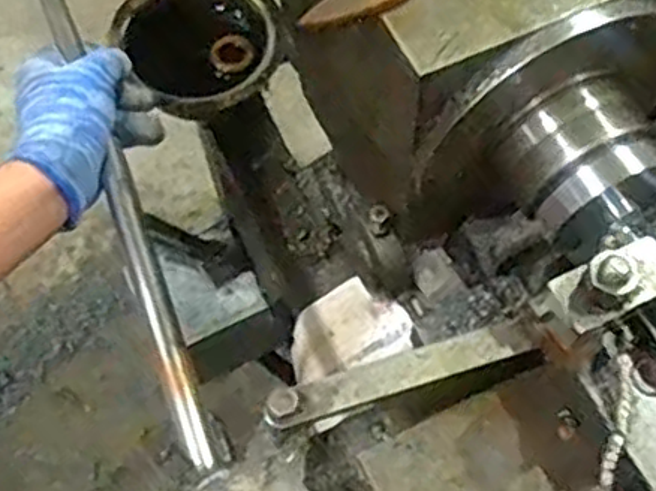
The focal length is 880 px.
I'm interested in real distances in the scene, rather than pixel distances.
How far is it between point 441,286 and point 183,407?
157mm

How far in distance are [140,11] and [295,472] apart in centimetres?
42.6

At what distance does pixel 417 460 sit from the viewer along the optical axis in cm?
43.2

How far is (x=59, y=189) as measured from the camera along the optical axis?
493 mm

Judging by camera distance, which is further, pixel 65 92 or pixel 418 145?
pixel 65 92

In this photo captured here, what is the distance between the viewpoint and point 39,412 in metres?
1.369

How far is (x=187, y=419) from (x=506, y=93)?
22.3 cm

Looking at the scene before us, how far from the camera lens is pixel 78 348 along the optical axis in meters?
1.417

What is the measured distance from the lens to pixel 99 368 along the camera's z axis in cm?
139.4

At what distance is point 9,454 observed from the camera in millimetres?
1336

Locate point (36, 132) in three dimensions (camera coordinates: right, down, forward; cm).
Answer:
(-16.6, -6.5, 49.9)

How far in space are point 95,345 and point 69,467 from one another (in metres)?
0.186

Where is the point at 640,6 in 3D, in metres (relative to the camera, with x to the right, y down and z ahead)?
(0.139, -0.106, 0.378)

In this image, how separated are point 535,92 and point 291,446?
0.203 metres

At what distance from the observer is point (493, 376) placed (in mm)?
451

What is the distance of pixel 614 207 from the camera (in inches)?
15.96

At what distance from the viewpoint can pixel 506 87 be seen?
38.4 centimetres

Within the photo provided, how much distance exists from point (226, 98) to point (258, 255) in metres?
0.128

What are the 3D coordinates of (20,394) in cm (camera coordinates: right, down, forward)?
(-47.1, 22.4, 138.5)
